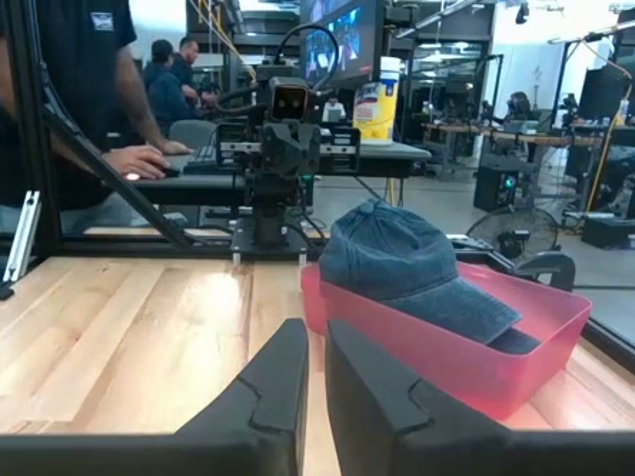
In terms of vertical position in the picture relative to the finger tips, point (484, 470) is further down.
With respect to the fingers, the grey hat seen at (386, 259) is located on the right.
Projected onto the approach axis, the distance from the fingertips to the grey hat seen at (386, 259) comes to 350 mm.
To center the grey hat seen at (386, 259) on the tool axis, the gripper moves 104 mm right and 109 mm down.
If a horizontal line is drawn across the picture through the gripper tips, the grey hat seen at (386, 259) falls above it.
